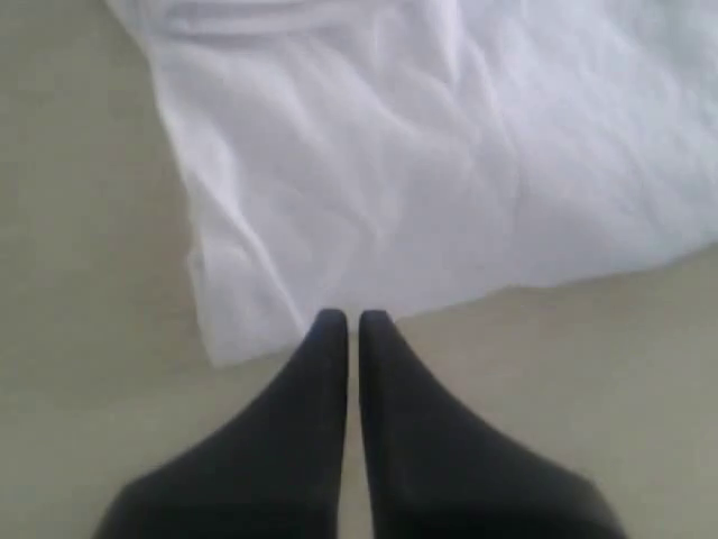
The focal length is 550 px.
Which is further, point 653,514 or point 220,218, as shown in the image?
point 653,514

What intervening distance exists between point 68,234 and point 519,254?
14.8cm

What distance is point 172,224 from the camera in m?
0.174

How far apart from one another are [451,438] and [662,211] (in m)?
0.175

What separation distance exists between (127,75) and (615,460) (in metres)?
0.220

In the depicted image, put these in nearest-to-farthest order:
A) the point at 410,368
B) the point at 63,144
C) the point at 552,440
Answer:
the point at 410,368 → the point at 63,144 → the point at 552,440

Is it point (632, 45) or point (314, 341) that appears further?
point (632, 45)

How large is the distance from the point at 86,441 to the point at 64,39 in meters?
0.121

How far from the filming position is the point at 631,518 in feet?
0.705

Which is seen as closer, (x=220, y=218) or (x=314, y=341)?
(x=314, y=341)

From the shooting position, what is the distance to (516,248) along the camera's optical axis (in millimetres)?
197

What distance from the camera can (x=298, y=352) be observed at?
0.100 m

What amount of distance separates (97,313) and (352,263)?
0.081 m

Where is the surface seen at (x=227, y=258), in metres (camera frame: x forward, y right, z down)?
(0.175, -0.041, 0.005)

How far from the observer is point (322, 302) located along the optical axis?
182 mm

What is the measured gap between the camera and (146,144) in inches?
6.78

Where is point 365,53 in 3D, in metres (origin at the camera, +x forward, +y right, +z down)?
(0.176, 0.003, -0.061)

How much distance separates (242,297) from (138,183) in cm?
4.8

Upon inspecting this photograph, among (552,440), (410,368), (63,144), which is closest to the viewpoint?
(410,368)

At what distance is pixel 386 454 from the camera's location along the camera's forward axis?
7.0 centimetres

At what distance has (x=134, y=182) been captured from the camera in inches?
6.76

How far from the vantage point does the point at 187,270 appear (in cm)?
17.5

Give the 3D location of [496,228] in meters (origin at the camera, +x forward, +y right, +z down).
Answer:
(0.193, 0.049, -0.005)
